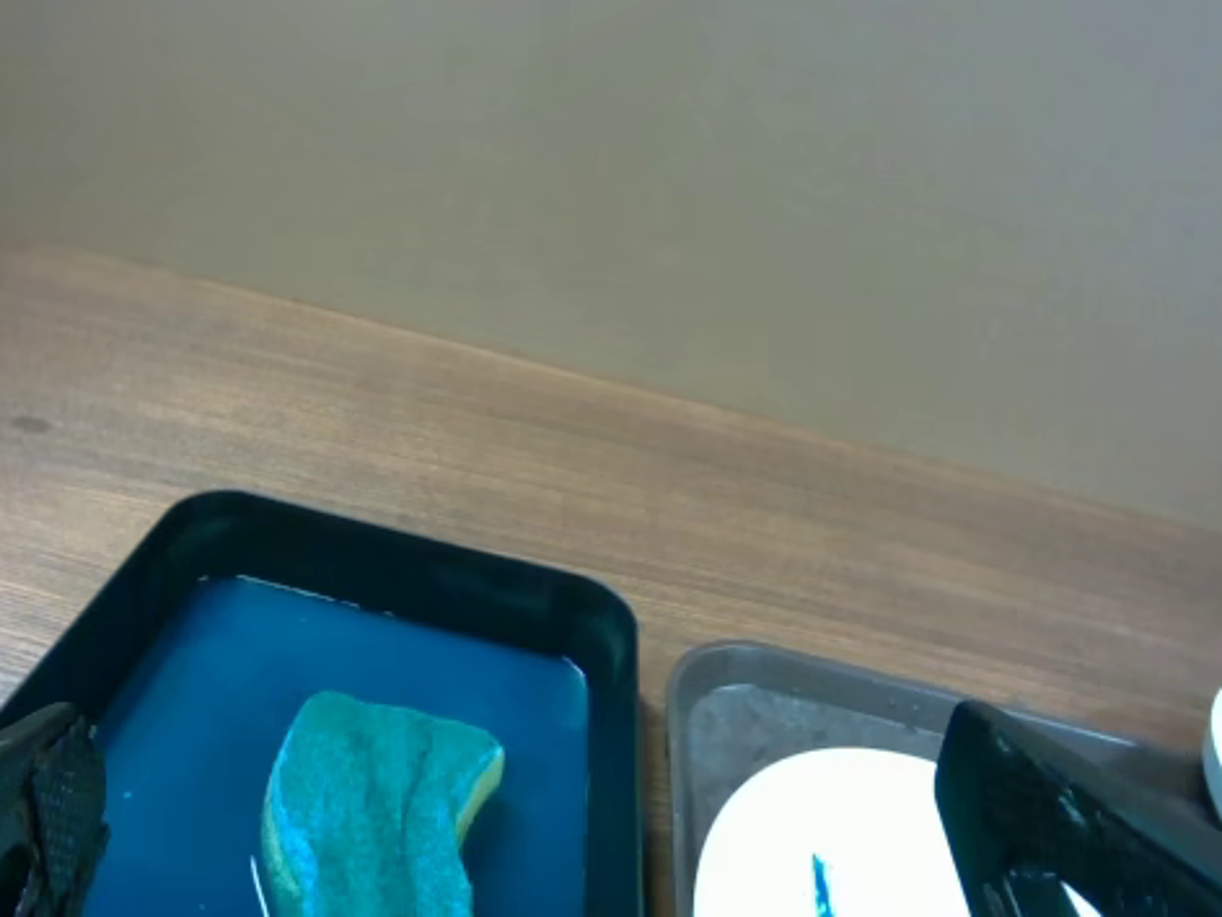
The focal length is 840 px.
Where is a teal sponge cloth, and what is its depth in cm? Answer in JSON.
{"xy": [384, 778], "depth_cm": 25.1}
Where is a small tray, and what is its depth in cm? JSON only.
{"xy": [275, 602], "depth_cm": 34.7}
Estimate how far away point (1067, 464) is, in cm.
61.9
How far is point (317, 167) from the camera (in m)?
0.568
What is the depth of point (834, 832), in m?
0.303
